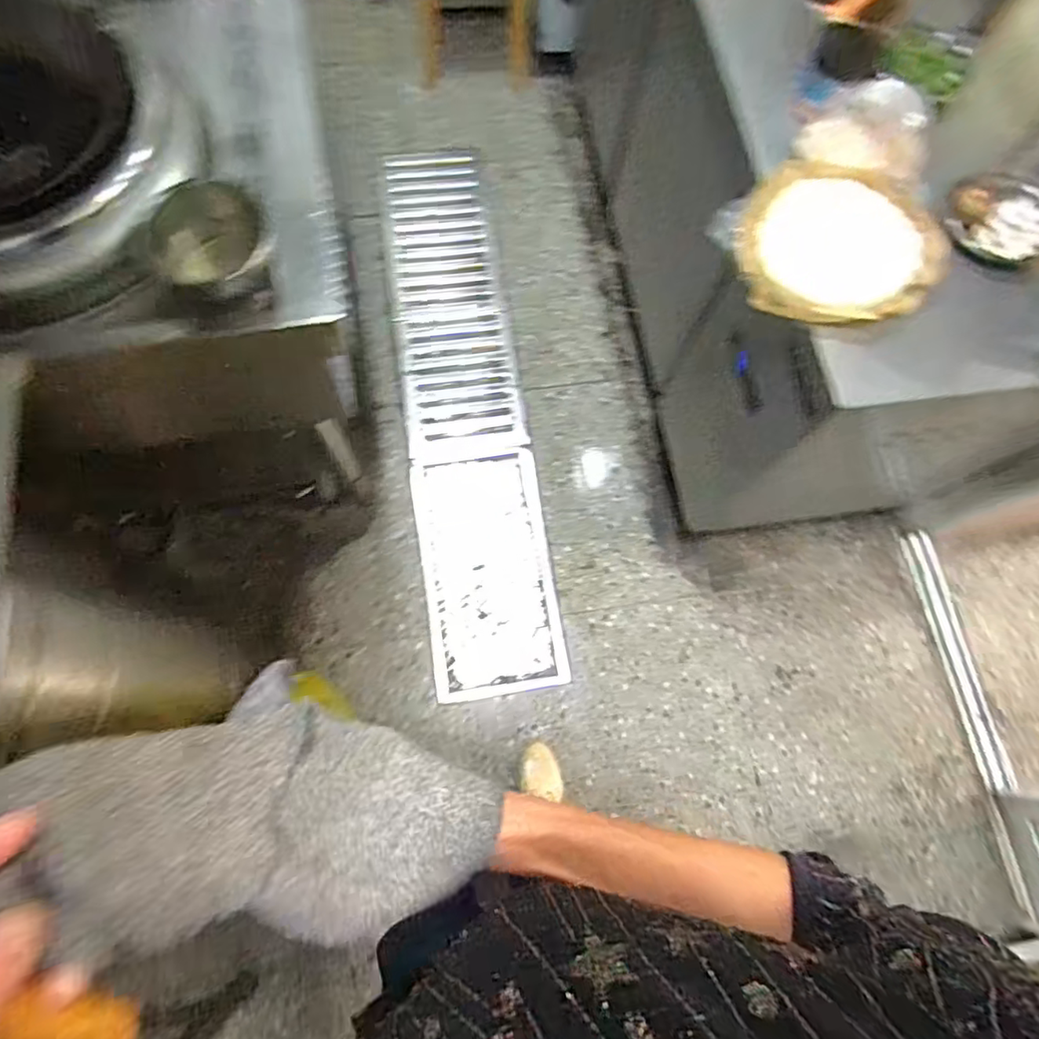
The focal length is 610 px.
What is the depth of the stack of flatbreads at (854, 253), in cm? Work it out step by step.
Endpoints: (733, 245), (950, 246)
Real span ≈ 27.2 cm
Apparent span = √((950 - 733)² + (246 - 245)²) = 217 px
Distance from the camera = focal length · real span / apparent span = 610 · 27.2 / 217 = 76.5 cm
